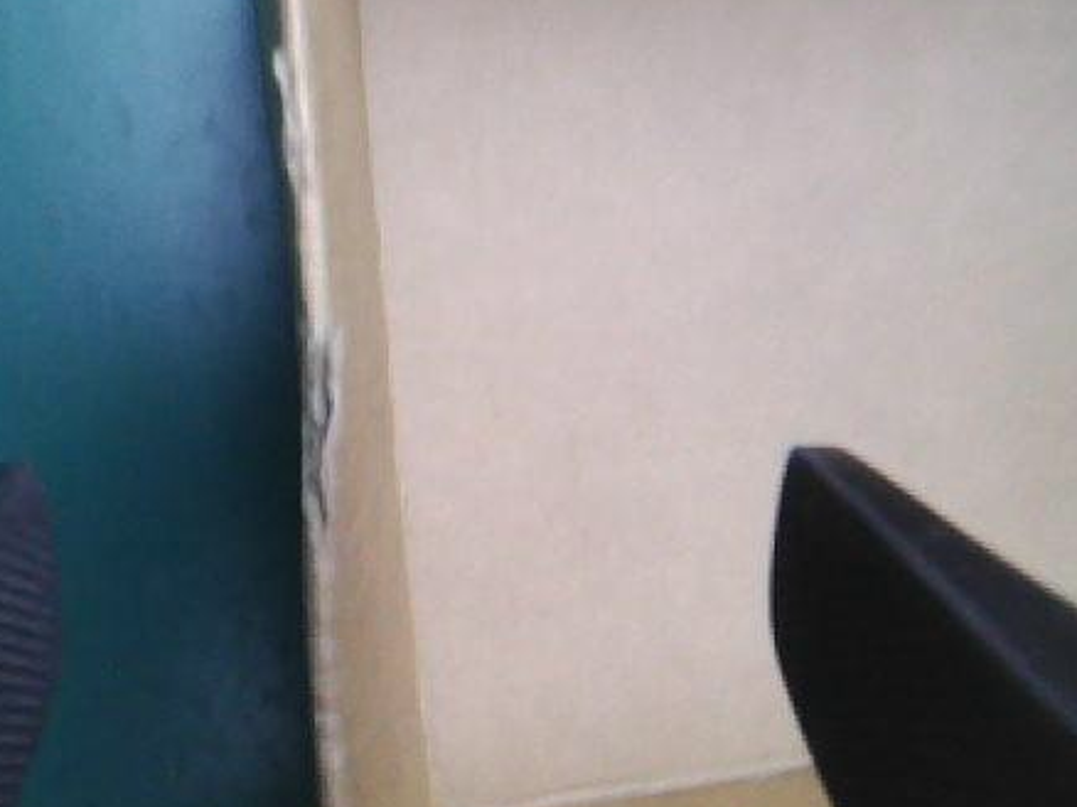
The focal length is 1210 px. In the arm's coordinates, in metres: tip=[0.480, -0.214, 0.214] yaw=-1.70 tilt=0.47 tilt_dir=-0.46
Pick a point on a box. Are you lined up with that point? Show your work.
Box: at (736, 50)
Going straight down, the gripper lands at: (307, 425)
Error right in the picture ≈ 0.096 m
Error up in the picture ≈ 0.080 m
Picture right, in the arm's axes = (cos(yaw), sin(yaw)) = (cos(-1.70), sin(-1.70)) = (-0.129, -0.992)
Picture up, in the arm's axes = (-sin(yaw), cos(yaw)) = (0.992, -0.129)
Move = error right · picture right + error up · picture up = 0.096 · (-0.129, -0.992) + 0.080 · (0.992, -0.129) = (0.067, -0.106) m
New position = tip + move = (0.480, -0.214) + (0.067, -0.106) = (0.547, -0.320) m
Length of the move = √(0.067² + (-0.106)²) = 0.125 m
Lined up (within 0.02 m)? 0.125 ≥ 0.02, so no
